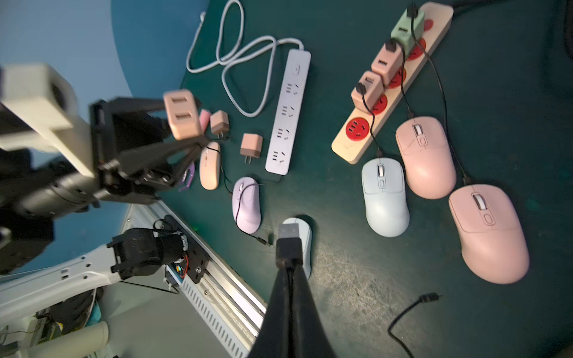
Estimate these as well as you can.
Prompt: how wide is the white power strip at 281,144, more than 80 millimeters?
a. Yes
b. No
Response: b

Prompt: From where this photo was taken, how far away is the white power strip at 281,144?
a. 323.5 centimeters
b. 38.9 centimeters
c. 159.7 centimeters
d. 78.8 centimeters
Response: b

